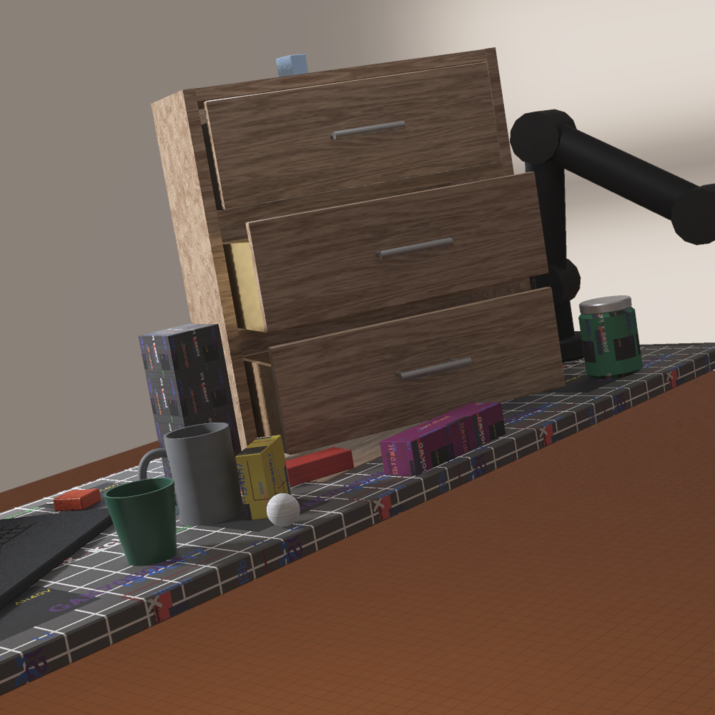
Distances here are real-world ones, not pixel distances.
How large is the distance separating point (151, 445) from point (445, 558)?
10.112ft

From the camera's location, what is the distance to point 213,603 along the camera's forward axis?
4.125 m

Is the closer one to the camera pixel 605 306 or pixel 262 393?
pixel 262 393

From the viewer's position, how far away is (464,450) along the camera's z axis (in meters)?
1.588

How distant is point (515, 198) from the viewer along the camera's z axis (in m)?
1.755

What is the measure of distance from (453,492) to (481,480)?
0.157m

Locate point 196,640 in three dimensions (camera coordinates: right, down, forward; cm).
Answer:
(-46.6, 82.3, 380.8)

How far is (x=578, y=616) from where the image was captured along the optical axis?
3501mm

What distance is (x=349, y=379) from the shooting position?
167.8cm

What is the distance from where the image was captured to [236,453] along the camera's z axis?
163.9 centimetres

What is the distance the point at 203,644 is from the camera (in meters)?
3.769

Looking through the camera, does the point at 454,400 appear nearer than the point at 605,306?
Yes

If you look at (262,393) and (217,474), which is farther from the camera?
(262,393)

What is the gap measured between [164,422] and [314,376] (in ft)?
0.644

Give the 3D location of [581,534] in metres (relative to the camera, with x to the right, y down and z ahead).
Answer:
(0.718, 0.567, 4.205)

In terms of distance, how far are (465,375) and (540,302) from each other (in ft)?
0.487

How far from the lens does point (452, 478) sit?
154.1 cm
